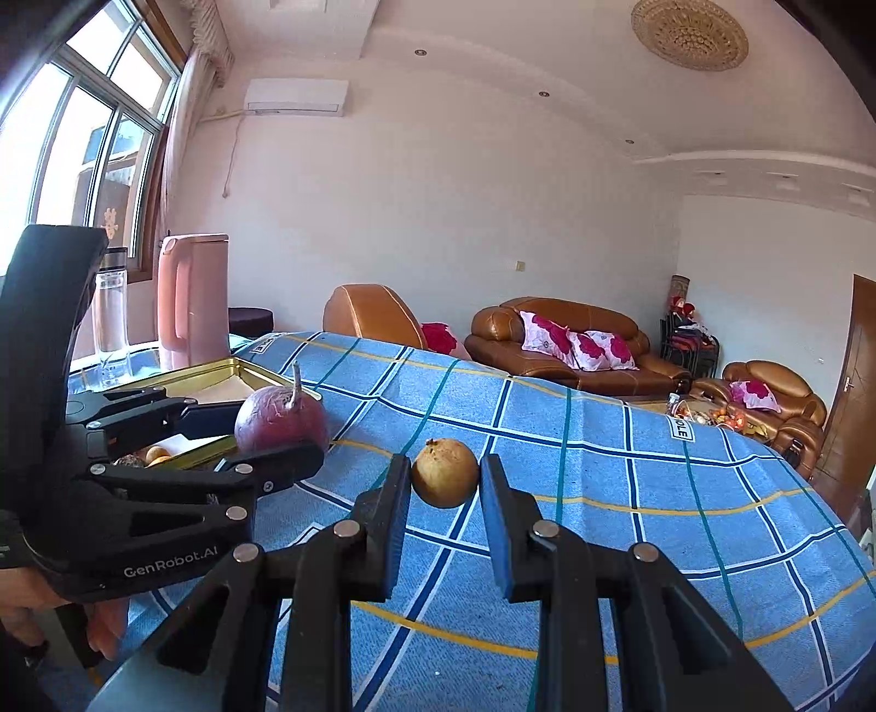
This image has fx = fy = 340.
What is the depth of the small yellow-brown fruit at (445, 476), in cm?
12.0
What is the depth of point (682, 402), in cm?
144.4
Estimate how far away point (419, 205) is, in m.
2.38
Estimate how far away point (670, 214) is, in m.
3.22
